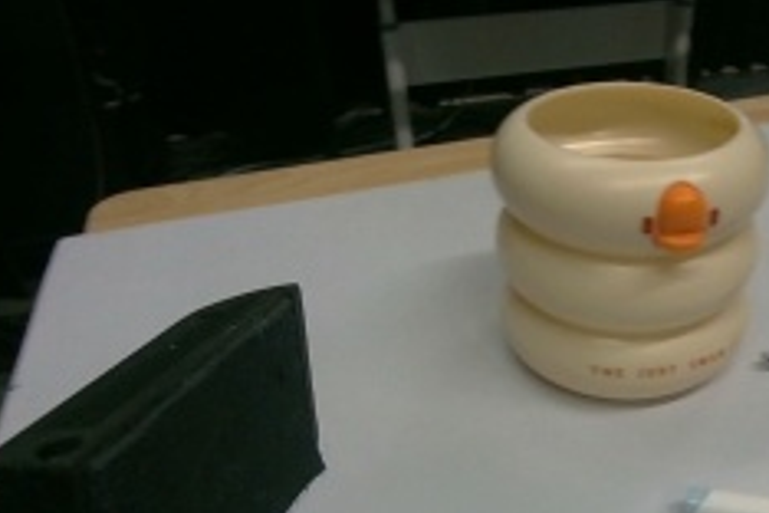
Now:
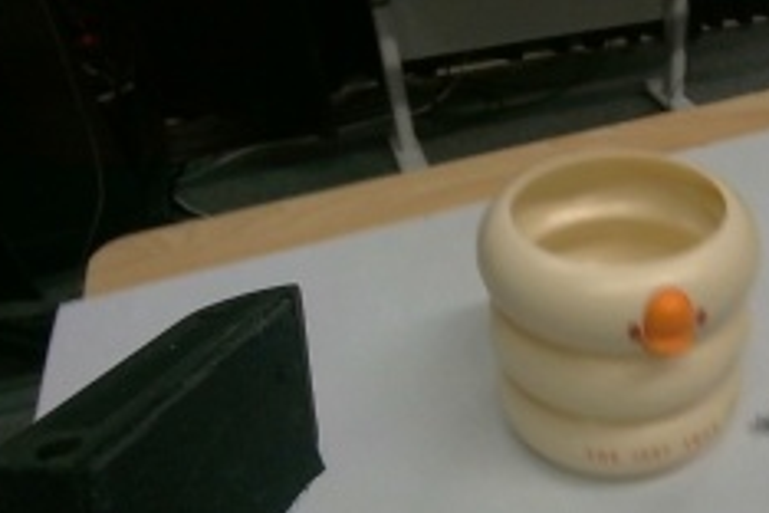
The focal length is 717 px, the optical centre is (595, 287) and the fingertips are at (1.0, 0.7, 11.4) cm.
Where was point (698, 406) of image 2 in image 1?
[706, 325]
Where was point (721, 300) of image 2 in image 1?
[732, 204]
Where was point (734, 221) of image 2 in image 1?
[747, 136]
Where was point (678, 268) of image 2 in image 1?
[692, 165]
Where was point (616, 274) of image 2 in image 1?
[631, 168]
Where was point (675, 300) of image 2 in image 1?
[689, 194]
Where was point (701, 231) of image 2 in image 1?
[714, 144]
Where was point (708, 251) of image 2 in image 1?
[721, 154]
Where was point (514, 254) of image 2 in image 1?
[530, 154]
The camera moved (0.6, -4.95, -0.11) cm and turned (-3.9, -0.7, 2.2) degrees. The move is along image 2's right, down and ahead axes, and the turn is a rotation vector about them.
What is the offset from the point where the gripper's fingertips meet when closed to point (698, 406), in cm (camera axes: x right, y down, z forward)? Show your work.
Same point in image 1: (706, 325)
Lens distortion: small
Without the rotation = (706, 325) rotated by (3.9, 0.7, -2.2) degrees = (715, 272)
Shift in y = 272 − 406 = -134 px
Pixels from centre = 272 − 287 = -15 px
Depth = (focal length × move down − pixels from centre × move ahead) ÷ shift = (717 × (-4.95) − (-15) × (-0.11)) ÷ (-134) = (-3549.15 − 1.65) ÷ (-134) = -3550.8 ÷ (-134) = 26.5 cm
Right of the camera = (x − centre x) × depth ÷ focal length = (698 − 595) × 26.5 ÷ 717 = 3.8 cm
Down from the camera = (y − centre y) × depth ÷ focal length = (406 − 287) × 26.5 ÷ 717 = 4.4 cm
Offset = (right, down, depth) − fingertips = (3.8, 4.4, 26.5) − (1.0, 0.7, 11.4) = (2.8, 3.7, 15.1) cm
Between the fingers? no
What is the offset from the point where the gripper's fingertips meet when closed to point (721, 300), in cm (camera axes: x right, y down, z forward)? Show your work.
Same point in image 1: (732, 204)
Lens distortion: small
Without the rotation = (732, 204) rotated by (3.9, 0.7, -2.2) degrees = (738, 148)
Shift in y = 148 − 300 = -152 px
Pixels from centre = 148 − 287 = -139 px
Depth = (focal length × move down − pixels from centre × move ahead) ÷ shift = (717 × (-4.95) − (-139) × (-0.11)) ÷ (-152) = (-3549.15 − 15.29) ÷ (-152) = -3564.44 ÷ (-152) = 23.5 cm
Right of the camera = (x − centre x) × depth ÷ focal length = (721 − 595) × 23.5 ÷ 717 = 4.1 cm
Down from the camera = (y − centre y) × depth ÷ focal length = (300 − 287) × 23.5 ÷ 717 = 0.4 cm
Offset = (right, down, depth) − fingertips = (4.1, 0.4, 23.5) − (1.0, 0.7, 11.4) = (3.1, -0.3, 12.1) cm
Between the fingers? no
